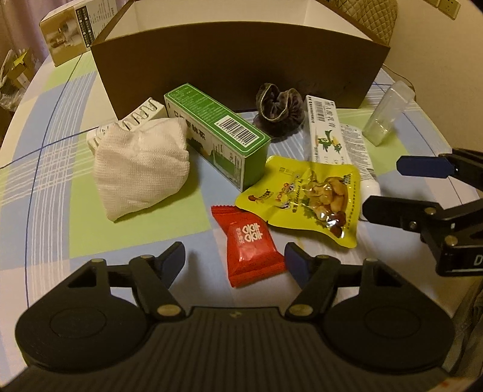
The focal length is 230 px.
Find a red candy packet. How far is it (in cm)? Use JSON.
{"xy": [252, 244], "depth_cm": 16.7}
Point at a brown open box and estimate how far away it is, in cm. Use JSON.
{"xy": [235, 60], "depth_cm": 20.3}
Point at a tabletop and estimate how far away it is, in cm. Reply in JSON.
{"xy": [51, 187], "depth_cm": 20.7}
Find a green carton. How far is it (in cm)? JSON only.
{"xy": [217, 133], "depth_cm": 17.8}
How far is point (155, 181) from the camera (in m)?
0.179
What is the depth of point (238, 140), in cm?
17.5
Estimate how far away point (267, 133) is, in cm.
23.7
